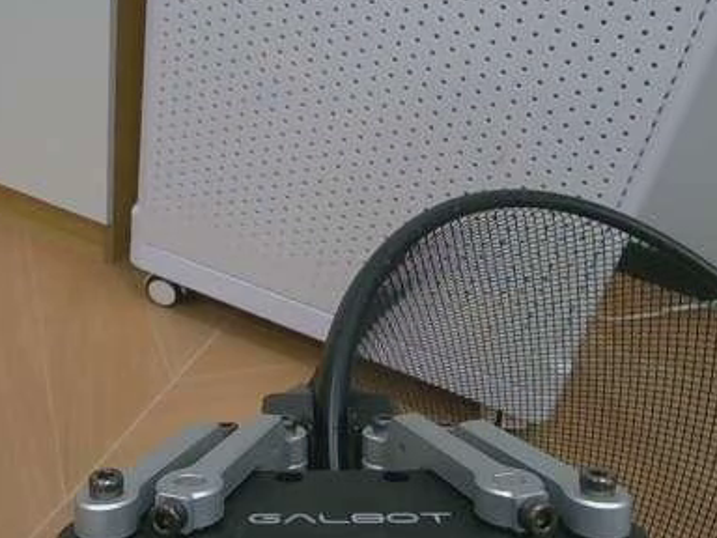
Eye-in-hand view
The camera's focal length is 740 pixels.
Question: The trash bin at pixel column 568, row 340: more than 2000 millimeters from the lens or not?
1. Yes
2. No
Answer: 2.

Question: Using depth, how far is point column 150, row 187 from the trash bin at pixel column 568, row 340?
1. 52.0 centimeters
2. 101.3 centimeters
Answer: 1.

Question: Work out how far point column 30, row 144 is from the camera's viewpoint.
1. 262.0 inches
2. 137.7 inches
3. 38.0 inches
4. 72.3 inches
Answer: 3.

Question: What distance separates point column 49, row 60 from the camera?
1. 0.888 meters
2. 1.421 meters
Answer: 1.

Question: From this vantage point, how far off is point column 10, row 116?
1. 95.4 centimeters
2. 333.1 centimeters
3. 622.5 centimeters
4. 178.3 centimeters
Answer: 1.

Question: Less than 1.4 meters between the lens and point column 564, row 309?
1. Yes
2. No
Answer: 1.

